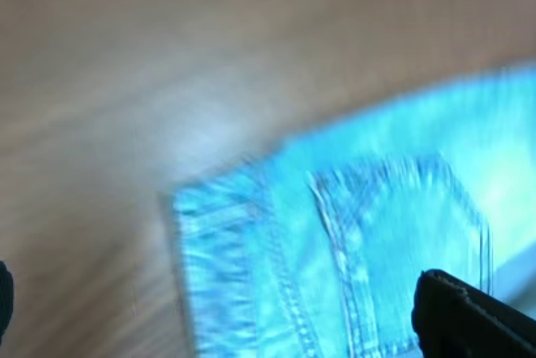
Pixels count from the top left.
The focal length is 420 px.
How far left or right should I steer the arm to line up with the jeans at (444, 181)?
17.6 cm to the right
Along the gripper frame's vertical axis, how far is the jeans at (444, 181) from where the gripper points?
10.3 cm down
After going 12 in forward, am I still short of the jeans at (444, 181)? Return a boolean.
False
